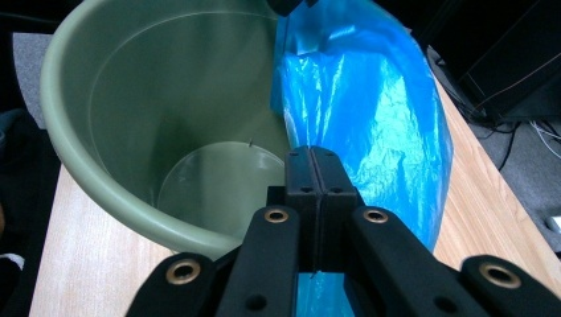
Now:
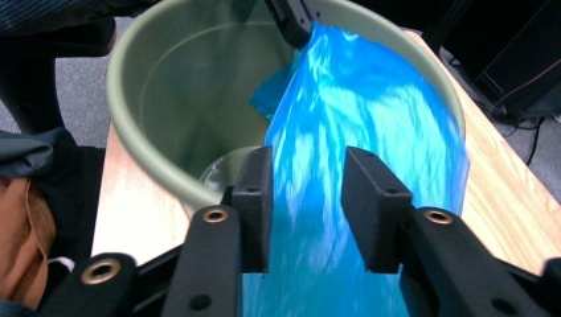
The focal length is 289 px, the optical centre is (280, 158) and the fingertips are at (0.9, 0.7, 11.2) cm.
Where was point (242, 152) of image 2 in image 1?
[214, 148]
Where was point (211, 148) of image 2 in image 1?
[179, 144]
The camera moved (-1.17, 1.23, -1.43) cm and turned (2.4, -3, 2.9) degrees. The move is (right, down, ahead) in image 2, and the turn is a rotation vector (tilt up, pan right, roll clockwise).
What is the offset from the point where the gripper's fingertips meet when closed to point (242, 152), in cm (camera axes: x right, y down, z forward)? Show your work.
Same point in image 1: (214, 148)
Lens distortion: small, but there's too little parallax to triangulate reliably
Estimated depth ≈ 37.3 cm
Right of the camera = (x − centre x) × depth ÷ focal length = (242 − 280) × 37.3 ÷ 289 = -4.9 cm
Down from the camera = (y − centre y) × depth ÷ focal length = (152 − 158) × 37.3 ÷ 289 = -0.8 cm
Offset = (right, down, depth) − fingertips = (-4.9, -0.8, 37.3) − (0.9, 0.7, 11.2) = (-5.8, -1.5, 26.1) cm
Between the fingers? no
